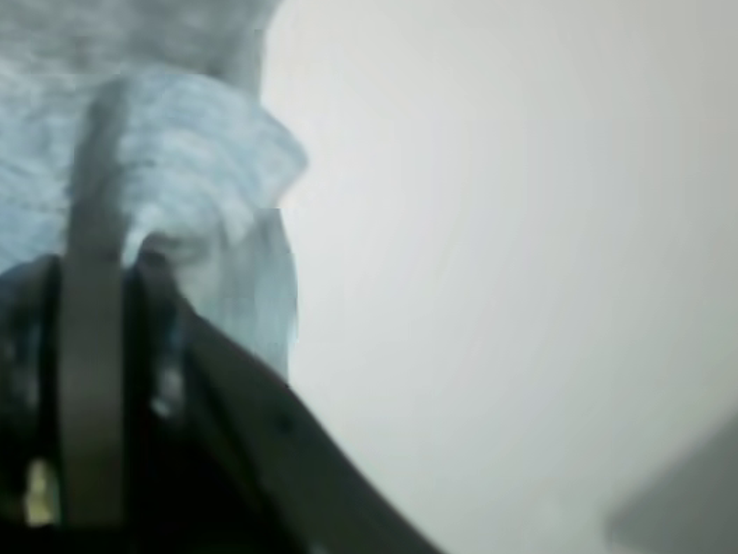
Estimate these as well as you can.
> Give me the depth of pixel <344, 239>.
Its depth is about 20.7 centimetres.
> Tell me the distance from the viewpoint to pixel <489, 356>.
24.9 centimetres.
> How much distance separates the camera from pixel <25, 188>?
The depth is 13.4 centimetres.
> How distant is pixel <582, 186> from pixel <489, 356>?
Somewhere around 5.8 centimetres.
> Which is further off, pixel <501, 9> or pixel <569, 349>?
The farther one is pixel <569, 349>.
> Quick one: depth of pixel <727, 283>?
Depth: 31.4 centimetres.
